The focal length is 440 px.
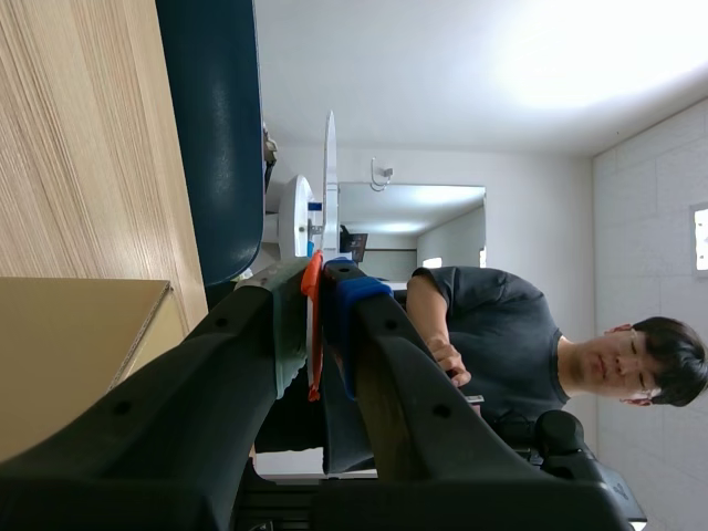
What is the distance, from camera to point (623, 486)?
0.797 meters

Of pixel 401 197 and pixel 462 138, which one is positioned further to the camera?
pixel 401 197

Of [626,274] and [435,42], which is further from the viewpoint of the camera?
[626,274]

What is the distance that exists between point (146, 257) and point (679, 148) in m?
2.348

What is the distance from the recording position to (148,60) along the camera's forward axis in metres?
0.382

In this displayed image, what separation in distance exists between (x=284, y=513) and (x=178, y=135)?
0.676m

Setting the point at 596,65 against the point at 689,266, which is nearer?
the point at 596,65

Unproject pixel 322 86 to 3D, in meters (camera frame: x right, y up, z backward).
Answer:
(-0.169, 0.774, -1.900)

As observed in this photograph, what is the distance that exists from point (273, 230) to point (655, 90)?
189.4 centimetres

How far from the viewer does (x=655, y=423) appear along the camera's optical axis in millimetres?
2114

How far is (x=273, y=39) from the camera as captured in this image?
1.564m

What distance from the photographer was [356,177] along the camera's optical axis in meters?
2.604

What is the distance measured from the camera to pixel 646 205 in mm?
2167

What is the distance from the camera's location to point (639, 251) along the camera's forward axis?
2220mm

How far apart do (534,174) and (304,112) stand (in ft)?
4.669

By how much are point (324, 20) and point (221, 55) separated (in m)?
1.135

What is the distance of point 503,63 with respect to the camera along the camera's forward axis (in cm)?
166.3

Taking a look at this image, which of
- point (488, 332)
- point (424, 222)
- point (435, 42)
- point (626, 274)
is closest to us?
point (488, 332)

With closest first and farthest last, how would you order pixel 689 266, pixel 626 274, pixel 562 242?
pixel 689 266, pixel 626 274, pixel 562 242

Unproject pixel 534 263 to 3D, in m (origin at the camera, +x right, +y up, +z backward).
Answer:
(1.043, -0.007, -2.591)

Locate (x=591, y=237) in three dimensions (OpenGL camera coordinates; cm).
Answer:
(138.8, 15.3, -259.2)

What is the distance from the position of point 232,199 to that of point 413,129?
1931mm

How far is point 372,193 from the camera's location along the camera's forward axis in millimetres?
2695
